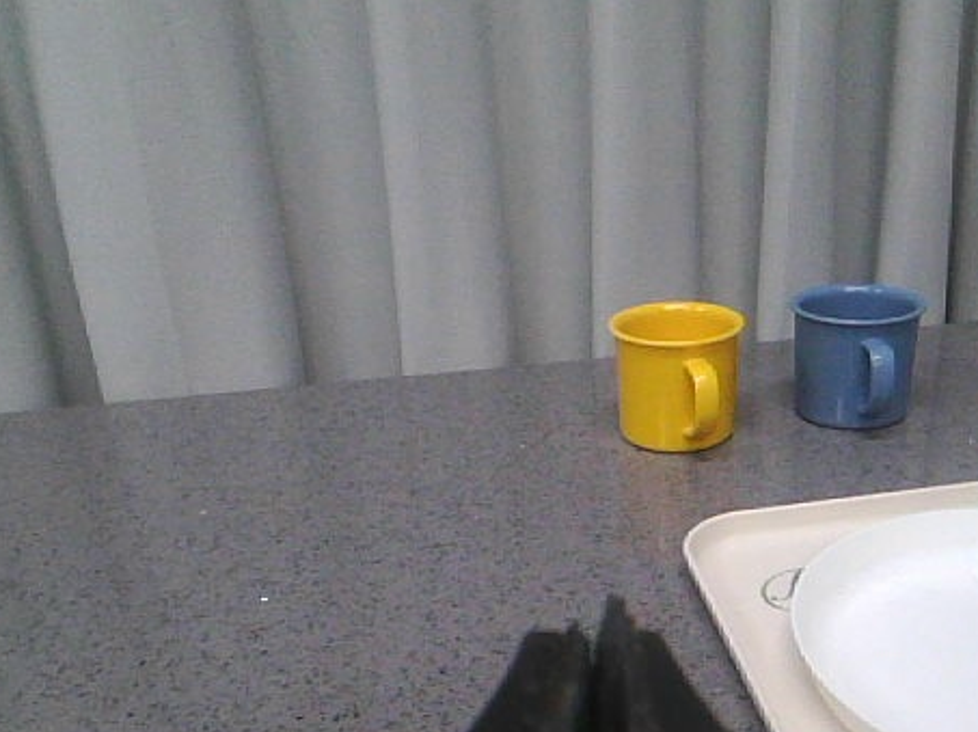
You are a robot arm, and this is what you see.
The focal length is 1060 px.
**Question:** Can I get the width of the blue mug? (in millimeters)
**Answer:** 66 mm

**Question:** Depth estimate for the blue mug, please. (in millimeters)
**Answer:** 584 mm

